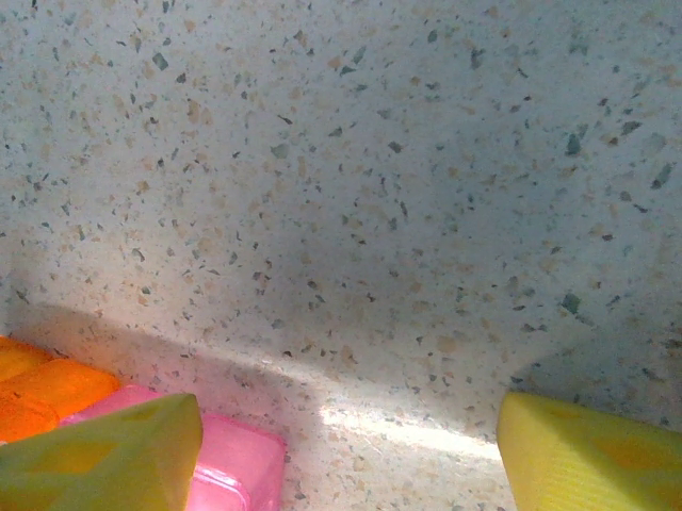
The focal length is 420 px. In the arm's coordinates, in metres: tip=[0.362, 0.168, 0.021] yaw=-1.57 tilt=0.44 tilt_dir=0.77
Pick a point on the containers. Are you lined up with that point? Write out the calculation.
Containers: pixel (240, 463)
Going straight down, the gripper lands at: (362, 393)
Gap right in the image ≈ -0.028 m
Gap up in the image ≈ -0.016 m
Image right, in the arm's axes = (cos(yaw), sin(yaw)) = (cos(-1.57), sin(-1.57)) = (0.001, -1.000)
Image up, in the arm's axes = (-sin(yaw), cos(yaw)) = (1.000, 0.001)
Move = gap right × image right + gap up × image up = -0.028 × (0.001, -1.000) + (-0.016) × (1.000, 0.001) = (-0.016, 0.028) m
Target = tip + move = (0.362, 0.168) + (-0.016, 0.028) = (0.346, 0.196) m
Length of the move = √((-0.016)² + 0.028²) = 0.032 m
Lined up (within 0.02 m)? 0.032 ≥ 0.02, so no
